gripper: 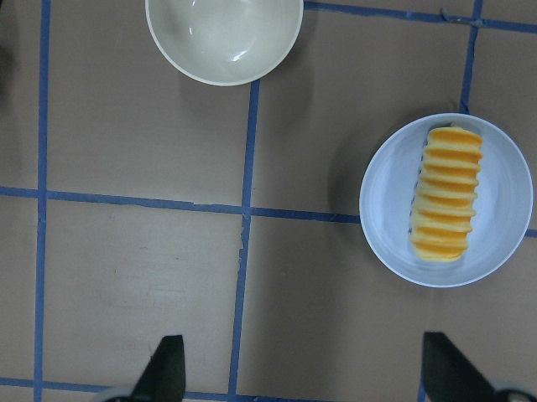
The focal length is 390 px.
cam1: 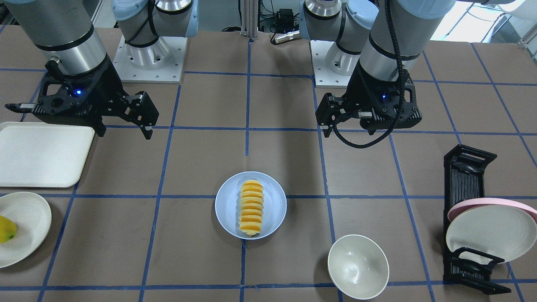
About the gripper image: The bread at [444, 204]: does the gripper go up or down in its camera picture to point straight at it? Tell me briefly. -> Head up to aim at the bread at [444, 204].
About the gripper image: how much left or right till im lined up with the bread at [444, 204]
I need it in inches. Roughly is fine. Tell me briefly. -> About 7 inches right, I think.
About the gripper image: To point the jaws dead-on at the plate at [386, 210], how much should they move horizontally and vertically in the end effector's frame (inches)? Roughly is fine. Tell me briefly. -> Slide 5 inches right and 1 inch up.
